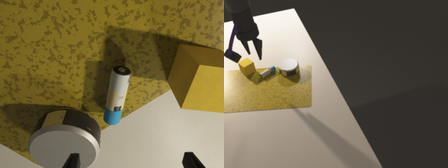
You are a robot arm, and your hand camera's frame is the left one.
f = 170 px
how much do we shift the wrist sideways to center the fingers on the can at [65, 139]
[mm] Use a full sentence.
Taken left-right from the claw, the can at [65, 139] is located 65 millimeters left.

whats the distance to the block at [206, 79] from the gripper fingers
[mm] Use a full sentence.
The block at [206, 79] is located 95 millimeters from the end effector's fingertips.

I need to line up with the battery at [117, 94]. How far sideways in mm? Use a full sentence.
In the left-right direction, the battery at [117, 94] is displaced from the claw by 7 millimeters left.

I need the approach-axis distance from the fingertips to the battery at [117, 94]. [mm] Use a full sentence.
The forward offset of the battery at [117, 94] from the gripper's fingertips along the gripper's pointing direction is 90 millimeters.

